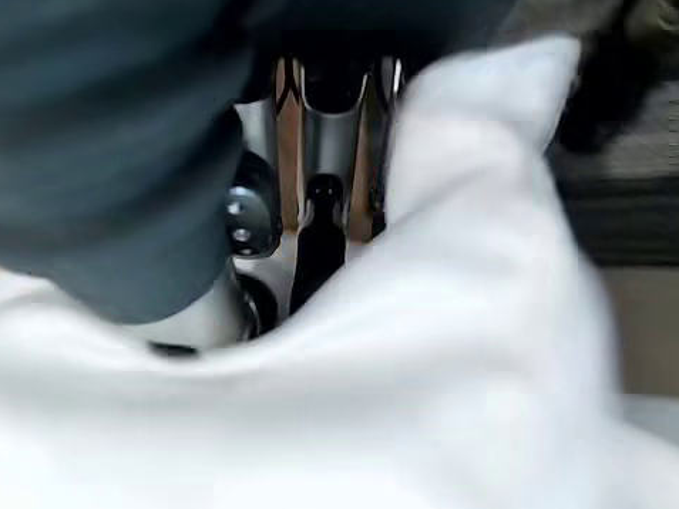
[request] Measured from the camera, is the point at x=339, y=4 farther than the point at x=59, y=238? Yes or no?
[reply] Yes.
[request] Verify: the point at x=144, y=54 has smaller depth from the camera than the point at x=175, y=279. Yes or no?
[reply] Yes.
[request] distance from camera to the point at x=80, y=188? No need to be exact. Reply in plain English.
[reply] I'd say 8 centimeters.
[request] What's the z-distance of the point at x=182, y=184 from the camera? No need to be exact. Reply in plain English.
[reply] The point at x=182, y=184 sits about 9 centimeters away.
[request] How far apart, point to point, are the point at x=175, y=279 and the point at x=80, y=188? No need to be exact. Reply in plain English.
[reply] Around 3 centimeters.
[request] What distance separates the point at x=10, y=215 from the camera? No need to be exact. Reply in plain English.
[reply] About 8 centimeters from the camera.
